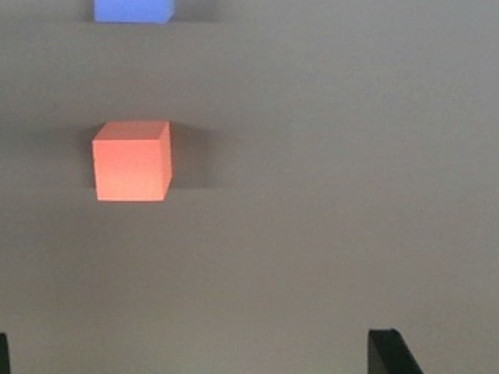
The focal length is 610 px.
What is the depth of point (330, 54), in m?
0.58
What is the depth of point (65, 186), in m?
0.63
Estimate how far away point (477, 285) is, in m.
0.64
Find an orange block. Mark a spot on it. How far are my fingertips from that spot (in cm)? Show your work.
Where the fingertips would meet: pixel (189, 341), depth ≈ 16.4 cm
Orange block: pixel (134, 172), depth ≈ 55.9 cm
Forward = object depth - fingertip depth = 55.9 - 16.4 = 39.5 cm
Right of the fingertips ≈ -7.7 cm
Down from the fingertips ≈ -1.2 cm
Distance = √(forward² + right² + down²) = √(39.5² + (-7.7)² + (-1.2)²) = 40.3 cm
